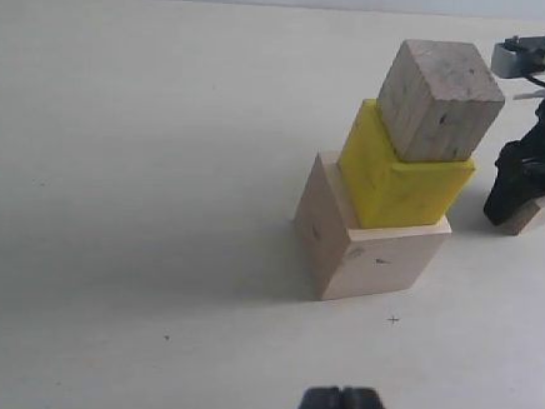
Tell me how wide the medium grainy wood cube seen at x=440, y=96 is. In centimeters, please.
7.6 cm.

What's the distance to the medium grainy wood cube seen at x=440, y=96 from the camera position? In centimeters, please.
33.4 cm.

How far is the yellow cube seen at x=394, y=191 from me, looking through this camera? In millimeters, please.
384 mm.

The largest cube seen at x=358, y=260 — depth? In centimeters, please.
42.6 cm.

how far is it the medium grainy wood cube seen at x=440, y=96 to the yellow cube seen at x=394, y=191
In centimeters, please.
7.1 cm.

